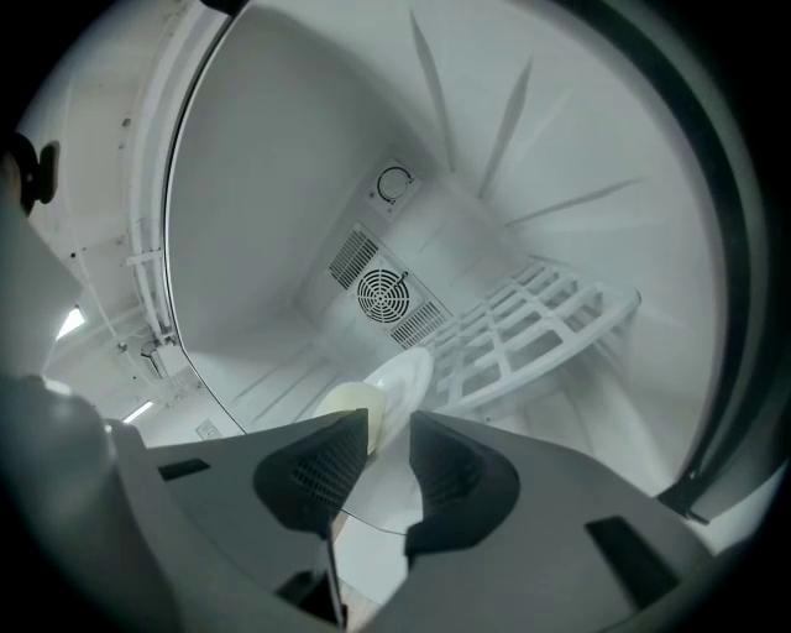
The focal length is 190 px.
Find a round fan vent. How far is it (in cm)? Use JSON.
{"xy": [380, 296], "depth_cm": 26.7}
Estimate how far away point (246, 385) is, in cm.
22.3
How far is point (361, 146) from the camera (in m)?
0.159
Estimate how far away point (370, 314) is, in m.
0.286
